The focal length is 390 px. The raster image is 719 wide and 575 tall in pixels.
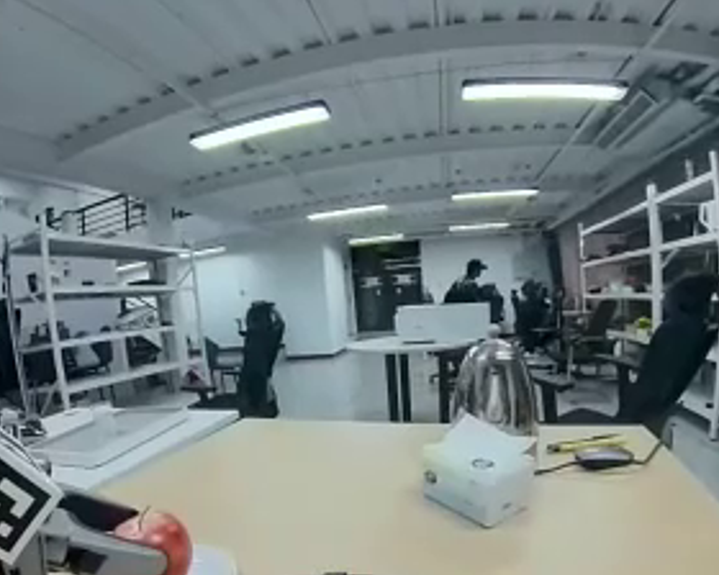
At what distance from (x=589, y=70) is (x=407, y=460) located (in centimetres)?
350.8

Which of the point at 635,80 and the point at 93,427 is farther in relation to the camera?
the point at 635,80

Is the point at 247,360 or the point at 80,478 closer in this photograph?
the point at 80,478

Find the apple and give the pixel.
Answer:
[175,540]

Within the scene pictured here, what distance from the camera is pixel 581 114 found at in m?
3.631

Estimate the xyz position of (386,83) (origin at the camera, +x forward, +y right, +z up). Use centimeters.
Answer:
(319.3, 22.0, 170.3)

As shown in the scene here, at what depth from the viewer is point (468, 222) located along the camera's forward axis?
5.172m

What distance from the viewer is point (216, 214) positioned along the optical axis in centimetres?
517.2

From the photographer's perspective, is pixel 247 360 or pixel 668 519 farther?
pixel 247 360

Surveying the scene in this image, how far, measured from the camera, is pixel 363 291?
5.329 m

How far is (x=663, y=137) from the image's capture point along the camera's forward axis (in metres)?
3.322

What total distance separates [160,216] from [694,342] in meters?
5.023

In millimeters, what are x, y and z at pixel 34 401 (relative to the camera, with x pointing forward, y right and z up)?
(2628, -2787, -824)

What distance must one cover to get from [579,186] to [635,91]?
7.417 feet

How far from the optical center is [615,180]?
457.9 cm

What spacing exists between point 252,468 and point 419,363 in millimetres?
4950

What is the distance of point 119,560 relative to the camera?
0.723ft

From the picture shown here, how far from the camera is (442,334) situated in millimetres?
2593
